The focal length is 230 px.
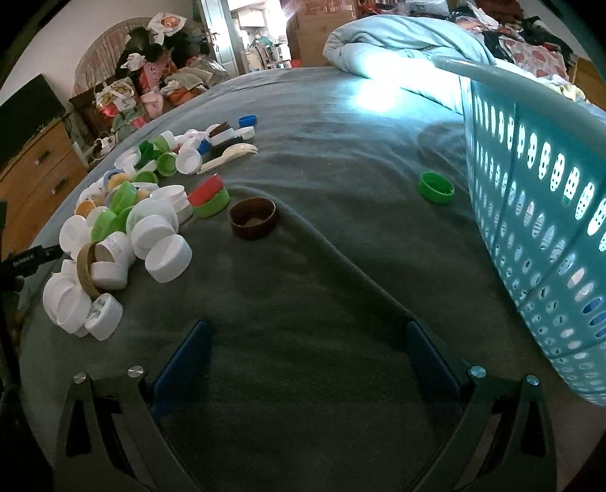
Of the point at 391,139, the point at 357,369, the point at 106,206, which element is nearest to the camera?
the point at 357,369

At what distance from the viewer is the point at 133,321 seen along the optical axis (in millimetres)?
110

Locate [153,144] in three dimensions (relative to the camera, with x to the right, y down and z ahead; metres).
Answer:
(-0.188, -0.139, 0.224)

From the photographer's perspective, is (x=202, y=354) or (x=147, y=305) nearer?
(x=202, y=354)

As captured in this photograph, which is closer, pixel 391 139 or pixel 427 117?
pixel 391 139

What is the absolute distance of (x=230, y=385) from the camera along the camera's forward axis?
88 mm

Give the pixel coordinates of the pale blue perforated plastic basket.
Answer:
[537,197]

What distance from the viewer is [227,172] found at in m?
0.212

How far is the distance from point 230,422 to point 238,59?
3.132 m

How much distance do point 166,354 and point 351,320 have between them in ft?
0.272

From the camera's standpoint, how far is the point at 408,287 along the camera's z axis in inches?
4.40

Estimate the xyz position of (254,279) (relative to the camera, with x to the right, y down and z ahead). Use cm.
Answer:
(-2.6, 1.3, 12.5)

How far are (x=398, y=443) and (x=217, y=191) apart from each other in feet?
0.610

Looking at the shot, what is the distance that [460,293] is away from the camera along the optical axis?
0.104 m

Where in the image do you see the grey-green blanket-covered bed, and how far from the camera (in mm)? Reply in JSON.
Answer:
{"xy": [322, 265], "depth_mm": 125}

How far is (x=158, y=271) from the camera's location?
0.121 meters

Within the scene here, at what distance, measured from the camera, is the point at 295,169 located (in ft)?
0.647

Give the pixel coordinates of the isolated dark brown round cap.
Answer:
(252, 218)

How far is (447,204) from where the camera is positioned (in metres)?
0.149

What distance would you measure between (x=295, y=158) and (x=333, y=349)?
0.586ft
